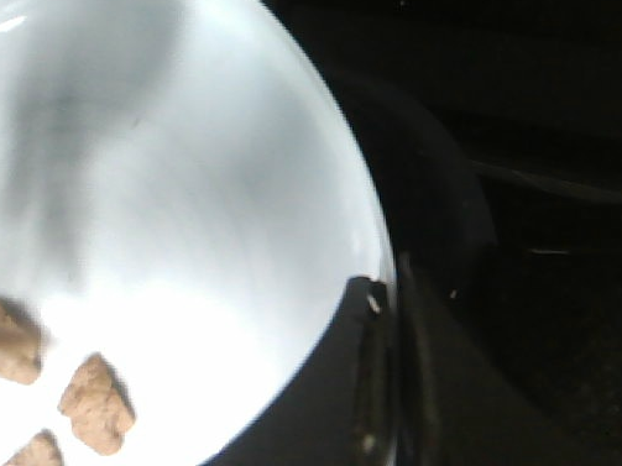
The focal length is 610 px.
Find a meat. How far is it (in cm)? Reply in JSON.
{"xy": [102, 417], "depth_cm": 13.8}
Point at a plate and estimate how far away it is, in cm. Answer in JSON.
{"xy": [183, 209], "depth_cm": 13.9}
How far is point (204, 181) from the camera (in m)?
0.138
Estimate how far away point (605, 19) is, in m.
0.162
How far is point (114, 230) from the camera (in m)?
0.145
